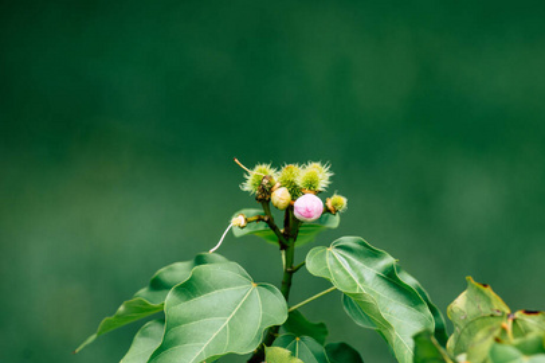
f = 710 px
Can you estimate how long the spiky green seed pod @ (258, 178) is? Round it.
0.03 m
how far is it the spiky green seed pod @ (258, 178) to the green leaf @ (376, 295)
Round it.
0.12 m
